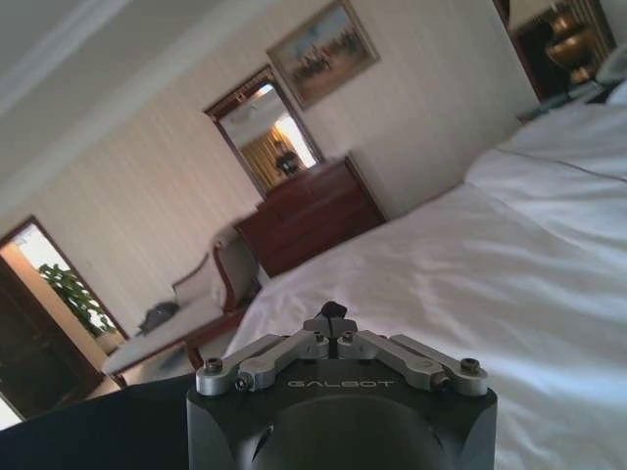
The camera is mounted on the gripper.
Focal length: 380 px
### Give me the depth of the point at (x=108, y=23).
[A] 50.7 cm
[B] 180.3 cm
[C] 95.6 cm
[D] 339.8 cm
[D] 339.8 cm

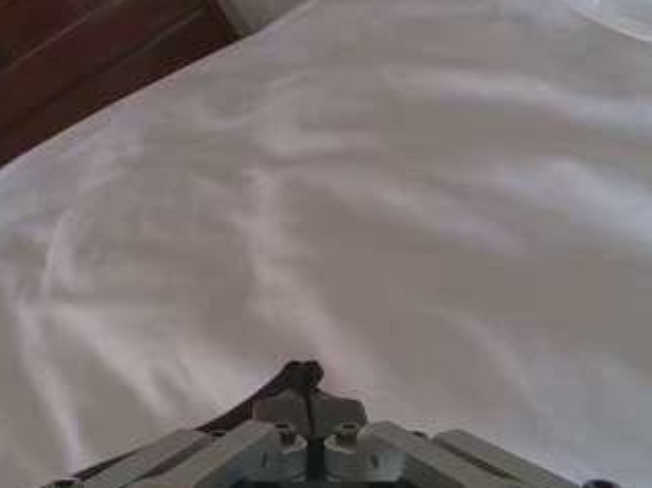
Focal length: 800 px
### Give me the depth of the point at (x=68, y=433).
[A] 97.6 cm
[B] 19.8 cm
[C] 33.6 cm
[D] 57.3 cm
[D] 57.3 cm

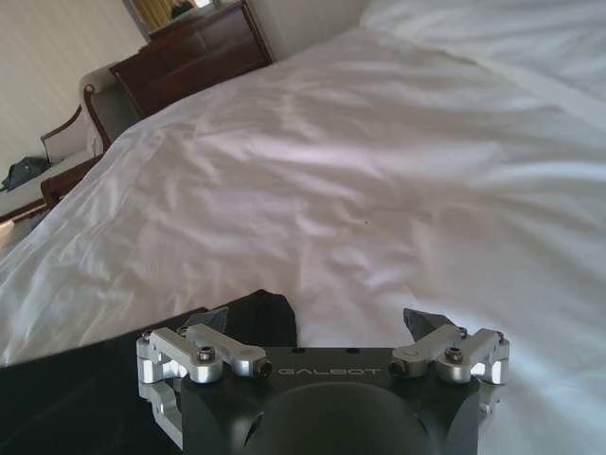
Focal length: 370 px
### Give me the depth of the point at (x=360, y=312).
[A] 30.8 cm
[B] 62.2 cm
[A] 30.8 cm

